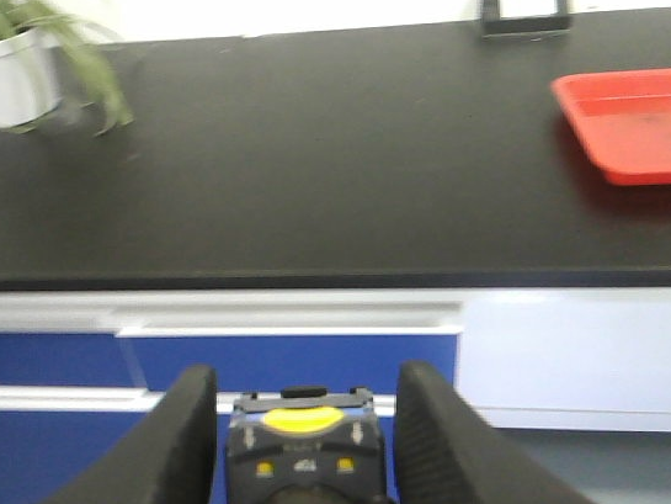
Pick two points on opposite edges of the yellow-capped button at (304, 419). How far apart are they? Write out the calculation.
Real span ≈ 1.6 cm
Edges: (262, 421), (340, 419)
Apparent span = √((340 − 262)² + (421 − 419)²) = 78 px
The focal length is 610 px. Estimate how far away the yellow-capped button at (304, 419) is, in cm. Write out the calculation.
Depth = focal length × real span ÷ apparent span = 610 × 1.6 ÷ 78 = 12.5 cm
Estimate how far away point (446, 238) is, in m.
0.629
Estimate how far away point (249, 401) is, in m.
0.137
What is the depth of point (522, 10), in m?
1.066
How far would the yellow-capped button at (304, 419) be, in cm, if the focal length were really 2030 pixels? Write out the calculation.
Depth = focal length × real span ÷ apparent span = 2030 × 1.6 ÷ 78 = 41.6 cm
